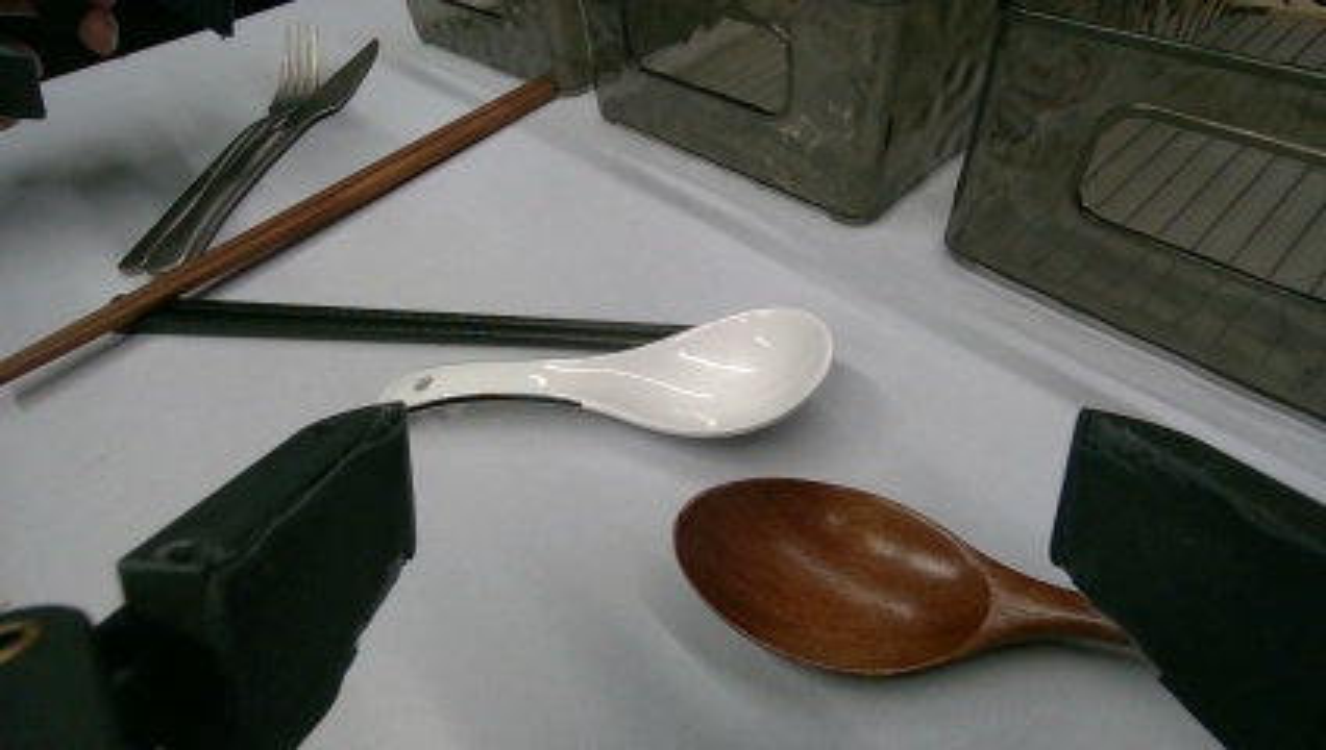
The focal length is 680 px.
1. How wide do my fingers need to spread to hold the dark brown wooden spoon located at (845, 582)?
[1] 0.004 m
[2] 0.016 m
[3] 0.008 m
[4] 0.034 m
4
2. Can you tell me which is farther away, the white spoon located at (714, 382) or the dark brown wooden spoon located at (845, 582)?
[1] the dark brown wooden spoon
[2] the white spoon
2
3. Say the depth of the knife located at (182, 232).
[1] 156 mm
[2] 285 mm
2
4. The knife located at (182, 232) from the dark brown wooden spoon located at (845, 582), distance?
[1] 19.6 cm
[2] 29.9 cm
2
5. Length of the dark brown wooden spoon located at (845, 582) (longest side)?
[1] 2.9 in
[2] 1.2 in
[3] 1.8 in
1
